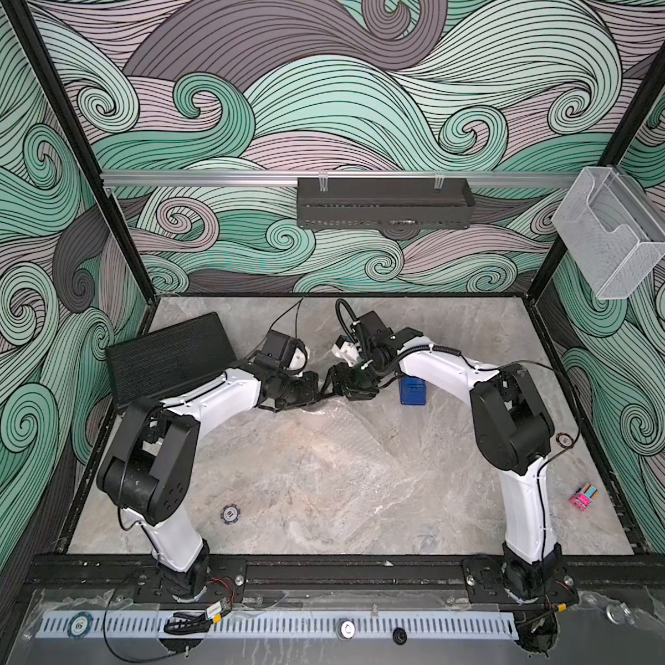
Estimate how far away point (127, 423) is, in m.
0.492
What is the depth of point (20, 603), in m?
0.731
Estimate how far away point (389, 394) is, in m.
1.023
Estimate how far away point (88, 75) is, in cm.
81.4
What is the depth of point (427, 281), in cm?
124.6
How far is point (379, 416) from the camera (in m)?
0.977
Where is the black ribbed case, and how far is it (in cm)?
(142, 370), 99.6 cm
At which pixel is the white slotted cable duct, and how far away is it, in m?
(48, 625), 0.706 m
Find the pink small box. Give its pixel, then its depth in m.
(581, 499), 0.821 m
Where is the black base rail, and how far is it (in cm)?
(134, 574), 74.9 cm
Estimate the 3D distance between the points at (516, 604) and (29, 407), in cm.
97.8
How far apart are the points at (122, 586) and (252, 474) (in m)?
0.299
